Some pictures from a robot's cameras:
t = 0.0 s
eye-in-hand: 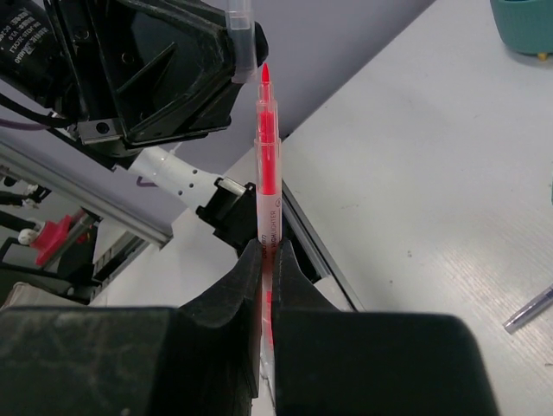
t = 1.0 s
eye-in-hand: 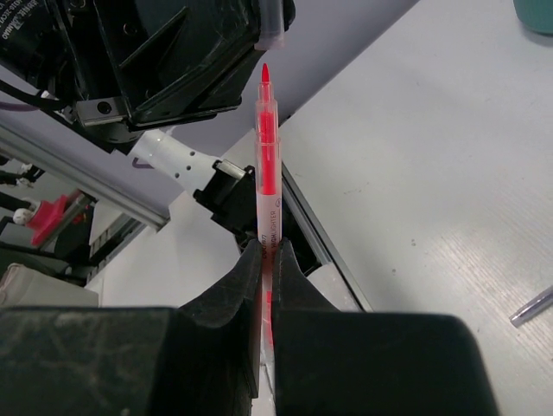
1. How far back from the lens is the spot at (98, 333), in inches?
1.3 inches
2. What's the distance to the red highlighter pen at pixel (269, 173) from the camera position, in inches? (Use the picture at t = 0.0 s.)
4.9 inches
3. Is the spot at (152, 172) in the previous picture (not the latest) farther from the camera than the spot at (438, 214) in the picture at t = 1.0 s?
yes
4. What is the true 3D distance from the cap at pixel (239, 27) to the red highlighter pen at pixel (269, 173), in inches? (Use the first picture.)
2.0 inches
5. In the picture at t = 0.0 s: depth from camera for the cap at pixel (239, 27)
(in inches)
4.4 inches
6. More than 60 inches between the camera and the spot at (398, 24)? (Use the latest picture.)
no
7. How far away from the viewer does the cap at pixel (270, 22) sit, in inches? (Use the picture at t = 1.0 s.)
3.9 inches
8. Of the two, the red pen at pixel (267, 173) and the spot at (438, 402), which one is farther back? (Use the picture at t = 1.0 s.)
the red pen at pixel (267, 173)
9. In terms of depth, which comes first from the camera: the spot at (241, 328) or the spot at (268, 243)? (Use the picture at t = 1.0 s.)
the spot at (241, 328)
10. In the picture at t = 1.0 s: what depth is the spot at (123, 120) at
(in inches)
6.3 inches
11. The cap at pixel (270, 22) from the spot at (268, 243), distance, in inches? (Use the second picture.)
3.1 inches
